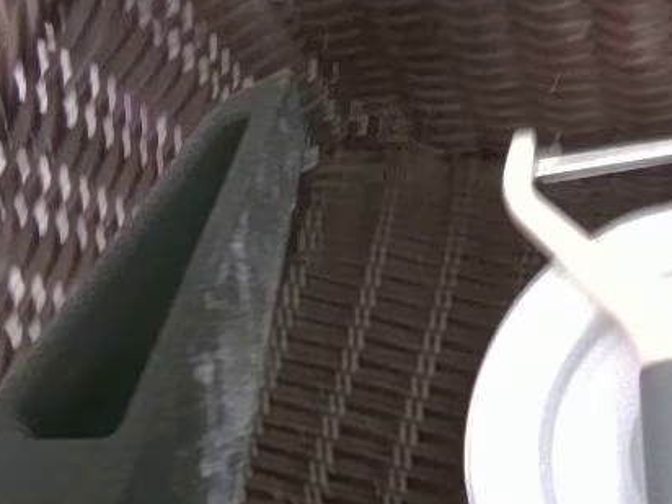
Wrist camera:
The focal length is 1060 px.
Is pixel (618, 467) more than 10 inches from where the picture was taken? No
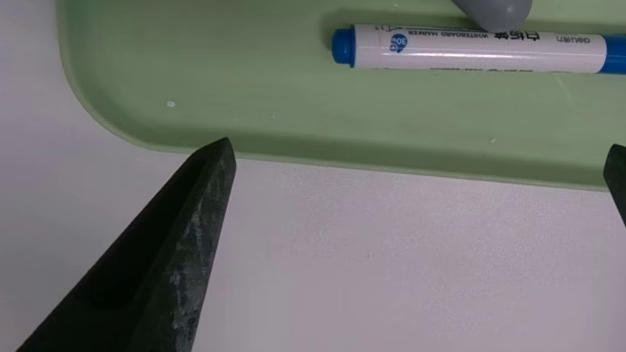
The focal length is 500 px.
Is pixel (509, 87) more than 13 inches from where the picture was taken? No
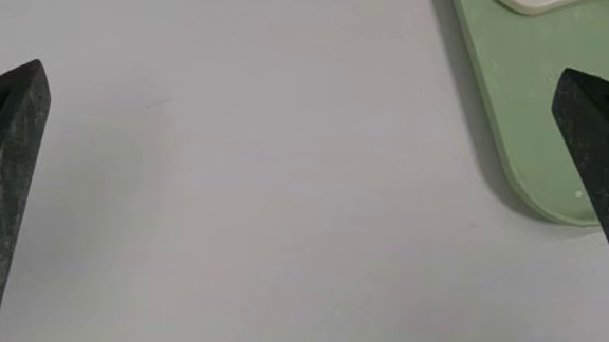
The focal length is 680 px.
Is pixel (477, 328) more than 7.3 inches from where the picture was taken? Yes
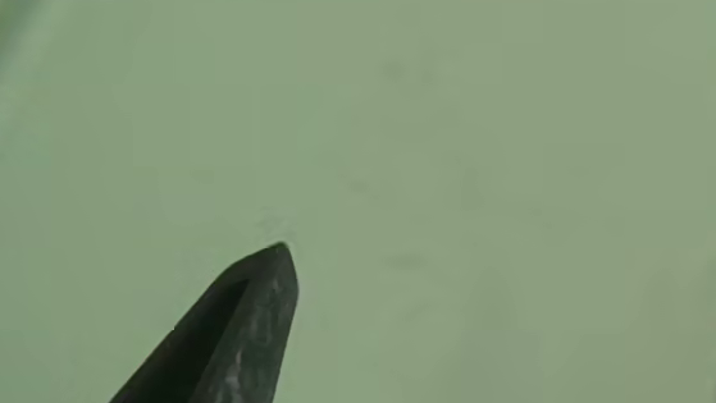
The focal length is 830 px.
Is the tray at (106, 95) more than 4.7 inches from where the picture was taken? Yes
